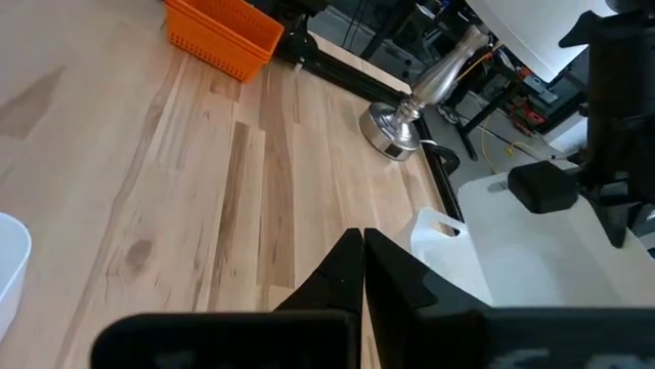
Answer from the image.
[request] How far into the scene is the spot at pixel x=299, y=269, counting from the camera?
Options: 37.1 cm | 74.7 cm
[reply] 37.1 cm
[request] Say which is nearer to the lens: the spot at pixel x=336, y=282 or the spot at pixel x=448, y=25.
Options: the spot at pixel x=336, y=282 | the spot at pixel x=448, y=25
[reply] the spot at pixel x=336, y=282
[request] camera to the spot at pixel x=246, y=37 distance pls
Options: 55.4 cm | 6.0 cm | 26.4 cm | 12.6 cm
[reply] 55.4 cm
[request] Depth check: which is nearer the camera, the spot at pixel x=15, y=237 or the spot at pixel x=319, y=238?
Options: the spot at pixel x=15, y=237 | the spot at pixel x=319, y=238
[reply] the spot at pixel x=15, y=237
